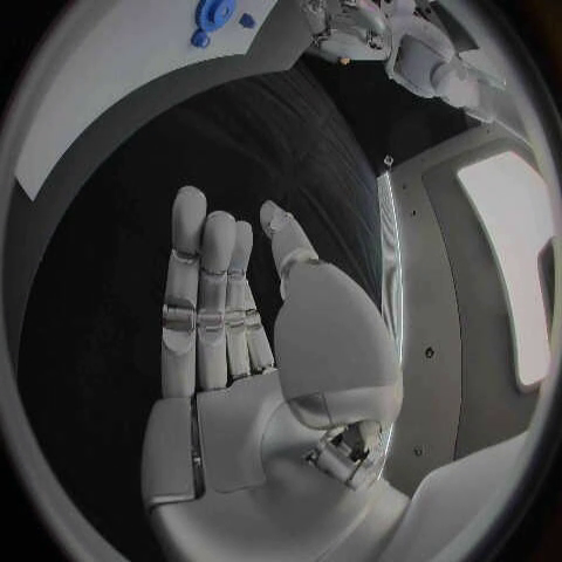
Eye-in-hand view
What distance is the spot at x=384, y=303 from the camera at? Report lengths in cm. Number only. 145.0
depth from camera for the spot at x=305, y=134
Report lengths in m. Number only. 1.058
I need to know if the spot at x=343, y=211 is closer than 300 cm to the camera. Yes
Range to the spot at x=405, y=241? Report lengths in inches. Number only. 62.4
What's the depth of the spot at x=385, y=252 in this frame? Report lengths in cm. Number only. 166.2
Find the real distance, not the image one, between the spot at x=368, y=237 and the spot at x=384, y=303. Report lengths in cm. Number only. 59.5
